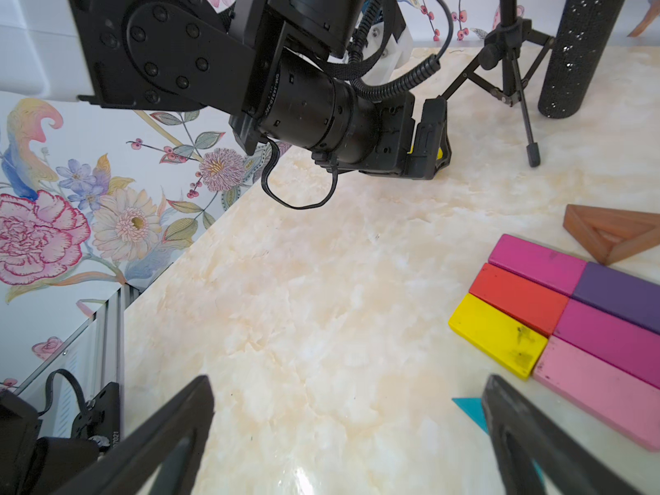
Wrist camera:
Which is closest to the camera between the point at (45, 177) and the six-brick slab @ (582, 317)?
Closer: the six-brick slab @ (582, 317)
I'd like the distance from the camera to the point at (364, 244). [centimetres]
Estimated at 32.5 centimetres.
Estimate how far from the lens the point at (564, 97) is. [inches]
Roughly 10.4 inches from the viewpoint.
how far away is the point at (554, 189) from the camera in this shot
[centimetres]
The camera is 24.7 centimetres from the point at (554, 189).
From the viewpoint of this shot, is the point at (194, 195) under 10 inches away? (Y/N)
N.
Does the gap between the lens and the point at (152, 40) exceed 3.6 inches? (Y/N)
Y.
